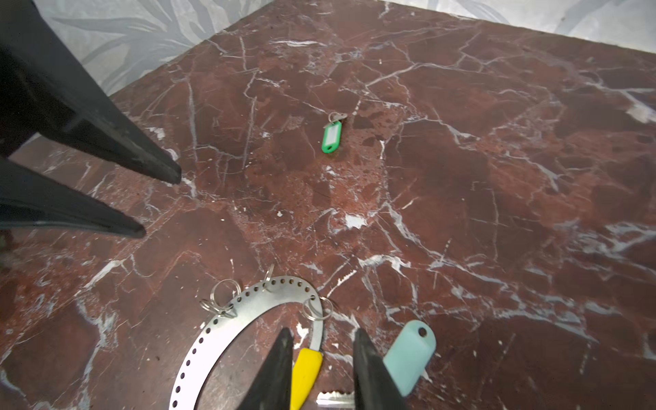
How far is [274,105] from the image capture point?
343 millimetres

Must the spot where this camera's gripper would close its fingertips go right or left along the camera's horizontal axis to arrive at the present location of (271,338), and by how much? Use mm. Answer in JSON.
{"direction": "left", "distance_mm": 37}

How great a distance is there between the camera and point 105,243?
10.47 inches

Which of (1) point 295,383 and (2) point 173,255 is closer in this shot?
(1) point 295,383

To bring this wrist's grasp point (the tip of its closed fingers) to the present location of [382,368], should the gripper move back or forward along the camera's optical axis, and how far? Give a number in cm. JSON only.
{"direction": "back", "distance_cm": 2.5}

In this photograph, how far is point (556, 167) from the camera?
211 mm

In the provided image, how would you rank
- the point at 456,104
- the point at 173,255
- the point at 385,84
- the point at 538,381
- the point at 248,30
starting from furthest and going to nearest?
1. the point at 248,30
2. the point at 385,84
3. the point at 456,104
4. the point at 173,255
5. the point at 538,381

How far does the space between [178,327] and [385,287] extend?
181 millimetres

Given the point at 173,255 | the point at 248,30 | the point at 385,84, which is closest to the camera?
the point at 173,255

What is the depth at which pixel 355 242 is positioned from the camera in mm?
211

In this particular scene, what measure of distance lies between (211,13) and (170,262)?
0.59m

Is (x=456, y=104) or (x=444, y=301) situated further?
(x=456, y=104)

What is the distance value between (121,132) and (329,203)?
0.556 feet

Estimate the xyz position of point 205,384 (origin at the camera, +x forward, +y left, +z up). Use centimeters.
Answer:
(17.6, 8.7, -12.7)

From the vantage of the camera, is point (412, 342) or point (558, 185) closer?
point (412, 342)

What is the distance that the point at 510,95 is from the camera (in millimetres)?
265

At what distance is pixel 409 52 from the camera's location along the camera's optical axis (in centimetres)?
34.6

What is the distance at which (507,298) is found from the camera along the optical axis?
0.17 m

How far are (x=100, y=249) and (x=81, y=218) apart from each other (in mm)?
242

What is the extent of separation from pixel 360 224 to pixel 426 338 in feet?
0.32

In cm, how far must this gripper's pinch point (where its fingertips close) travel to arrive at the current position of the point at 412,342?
10.2

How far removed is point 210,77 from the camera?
426 mm

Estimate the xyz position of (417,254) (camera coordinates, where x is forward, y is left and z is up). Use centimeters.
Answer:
(19.5, -8.2, -3.8)

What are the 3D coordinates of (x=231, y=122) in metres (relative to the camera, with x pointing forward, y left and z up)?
(0.342, 0.131, 0.117)

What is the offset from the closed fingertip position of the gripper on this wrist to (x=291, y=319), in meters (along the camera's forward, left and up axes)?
(0.094, 0.022, -0.036)

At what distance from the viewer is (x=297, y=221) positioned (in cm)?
23.4
